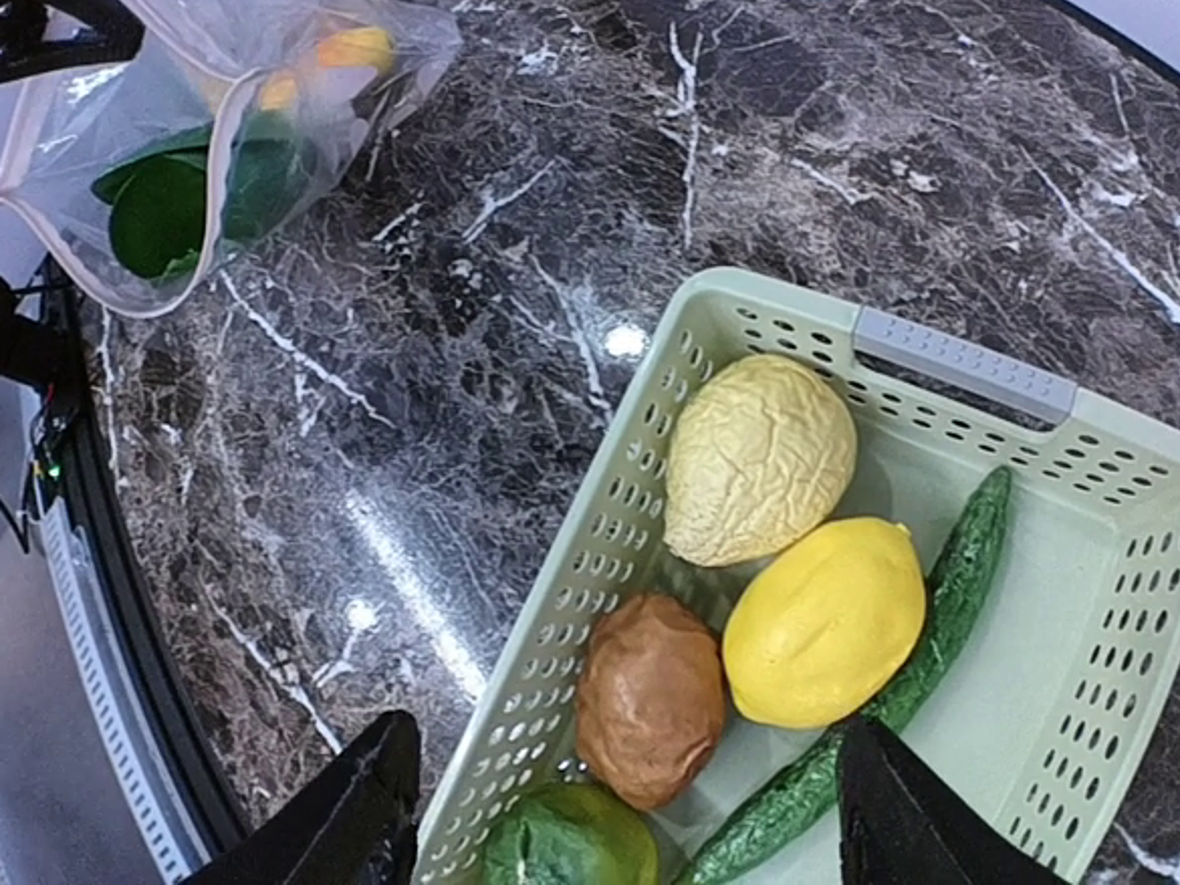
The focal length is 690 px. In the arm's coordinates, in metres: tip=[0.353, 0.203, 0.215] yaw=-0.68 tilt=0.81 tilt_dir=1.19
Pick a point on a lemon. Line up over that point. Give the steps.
Lemon: at (828, 623)
Going straight down, the gripper lands at: (753, 677)
Offset right in the image ≈ 0.027 m
Offset up in the image ≈ 0.018 m
Image right, in the arm's axes = (cos(yaw), sin(yaw)) = (cos(-0.68), sin(-0.68)) = (0.778, -0.629)
Image up, in the arm's axes = (-sin(yaw), cos(yaw)) = (0.629, 0.778)
Move = offset right × image right + offset up × image up = 0.027 × (0.778, -0.629) + 0.018 × (0.629, 0.778) = (0.032, -0.003) m
Goal = tip + move = (0.353, 0.203) + (0.032, -0.003) = (0.385, 0.200) m
Distance to move = √(0.032² + (-0.003)²) = 0.032 m
Lined up to begin with (within 0.02 m)? 0.032 ≥ 0.02, so no
